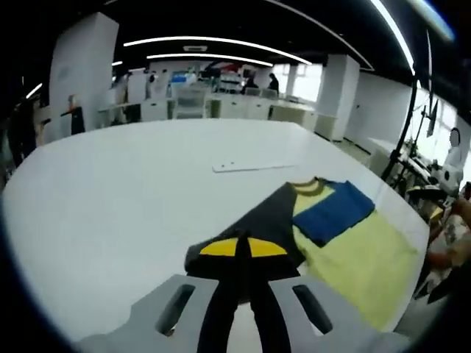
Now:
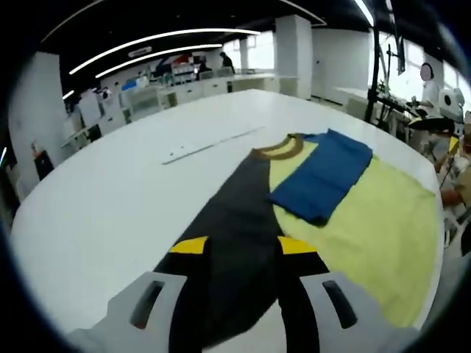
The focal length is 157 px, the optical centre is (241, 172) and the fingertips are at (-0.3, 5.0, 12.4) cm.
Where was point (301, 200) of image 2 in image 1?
[312, 226]
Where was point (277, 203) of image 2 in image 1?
[295, 224]
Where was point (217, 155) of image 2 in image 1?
[259, 179]
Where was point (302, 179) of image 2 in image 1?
[316, 213]
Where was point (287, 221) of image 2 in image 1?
[299, 237]
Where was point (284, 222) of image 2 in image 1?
[297, 237]
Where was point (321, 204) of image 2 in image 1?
[324, 233]
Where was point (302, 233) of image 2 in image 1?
[307, 248]
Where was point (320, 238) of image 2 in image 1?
[318, 254]
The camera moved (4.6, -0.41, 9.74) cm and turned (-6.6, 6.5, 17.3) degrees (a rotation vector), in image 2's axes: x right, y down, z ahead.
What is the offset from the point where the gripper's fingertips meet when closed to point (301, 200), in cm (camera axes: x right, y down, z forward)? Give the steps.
Match in image 1: (312, 226)
Lens distortion: too large to triangulate
Depth by eye ≈ 20.0 cm
Right of the camera ≈ 8.1 cm
Down from the camera ≈ 3.7 cm
Offset = (right, down, depth) - fingertips = (8.1, 3.7, 20.0) - (-0.3, 5.0, 12.4) = (8.4, -1.3, 7.6) cm
Between the fingers? no
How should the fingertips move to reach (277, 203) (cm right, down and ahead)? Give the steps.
Match in image 1: (295, 224)
Lens distortion: too large to triangulate
Depth by eye ≈ 20.1 cm
Right of the camera = (x - centre x) · depth / focal length = (277 - 241) · 20.1 / 157 = 4.6 cm
Down from the camera = (y - centre y) · depth / focal length = (203 - 172) · 20.1 / 157 = 4.0 cm
Offset = (right, down, depth) - fingertips = (4.6, 4.0, 20.1) - (-0.3, 5.0, 12.4) = (4.9, -1.0, 7.7) cm
Between the fingers? no
